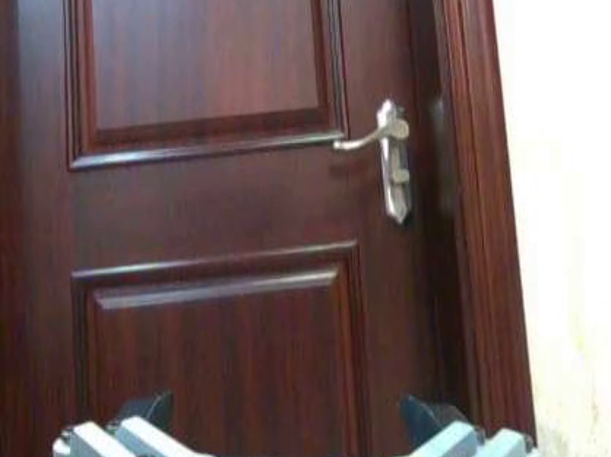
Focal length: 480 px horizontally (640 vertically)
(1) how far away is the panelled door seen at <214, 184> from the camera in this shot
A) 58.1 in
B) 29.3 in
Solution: B
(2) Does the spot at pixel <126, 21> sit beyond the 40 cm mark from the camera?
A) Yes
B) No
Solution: A
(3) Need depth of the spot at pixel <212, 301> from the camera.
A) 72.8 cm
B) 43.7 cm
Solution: A
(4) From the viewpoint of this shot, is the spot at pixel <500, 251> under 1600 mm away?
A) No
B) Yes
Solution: B
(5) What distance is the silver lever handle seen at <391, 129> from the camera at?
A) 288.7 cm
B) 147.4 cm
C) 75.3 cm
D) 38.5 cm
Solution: C
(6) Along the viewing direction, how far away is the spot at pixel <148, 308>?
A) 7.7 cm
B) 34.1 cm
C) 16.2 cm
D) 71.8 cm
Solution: D
